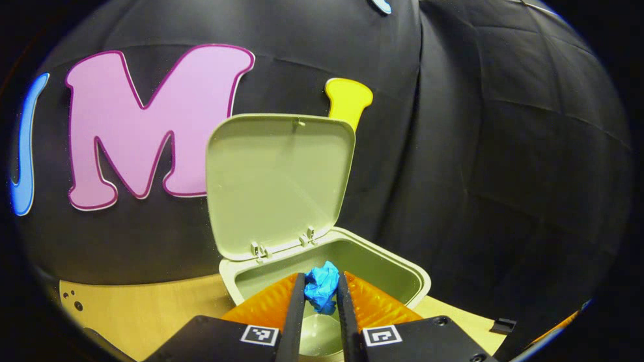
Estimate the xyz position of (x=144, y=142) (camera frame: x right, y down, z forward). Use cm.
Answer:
(-27.2, -6.6, 22.9)

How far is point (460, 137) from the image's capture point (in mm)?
621

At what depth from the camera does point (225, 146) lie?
0.166 metres

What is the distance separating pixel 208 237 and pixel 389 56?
75.2cm

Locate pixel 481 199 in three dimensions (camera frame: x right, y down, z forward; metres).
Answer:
(0.565, 0.075, 0.578)

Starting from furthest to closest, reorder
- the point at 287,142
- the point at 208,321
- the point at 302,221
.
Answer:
the point at 302,221 → the point at 287,142 → the point at 208,321

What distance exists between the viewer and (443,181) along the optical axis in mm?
675

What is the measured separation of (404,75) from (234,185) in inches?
27.92

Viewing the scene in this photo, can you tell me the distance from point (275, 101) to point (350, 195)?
1.208 ft

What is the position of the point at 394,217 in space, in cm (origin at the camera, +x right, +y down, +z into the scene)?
(29.3, 16.6, 79.7)

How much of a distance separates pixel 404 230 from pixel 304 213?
0.651m

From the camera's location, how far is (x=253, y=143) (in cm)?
18.2

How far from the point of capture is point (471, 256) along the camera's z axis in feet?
1.962

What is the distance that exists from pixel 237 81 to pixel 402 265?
0.402 m

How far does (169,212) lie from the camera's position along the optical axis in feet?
0.973

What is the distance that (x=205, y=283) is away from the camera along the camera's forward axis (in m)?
0.385

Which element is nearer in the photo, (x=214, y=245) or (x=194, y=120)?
(x=194, y=120)

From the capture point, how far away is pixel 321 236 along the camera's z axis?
0.301m

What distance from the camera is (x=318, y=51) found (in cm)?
37.1

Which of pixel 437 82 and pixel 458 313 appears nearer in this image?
pixel 458 313

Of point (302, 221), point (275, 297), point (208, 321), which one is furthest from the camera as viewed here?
point (302, 221)

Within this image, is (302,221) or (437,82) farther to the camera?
(437,82)

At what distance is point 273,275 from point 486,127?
81.4 cm
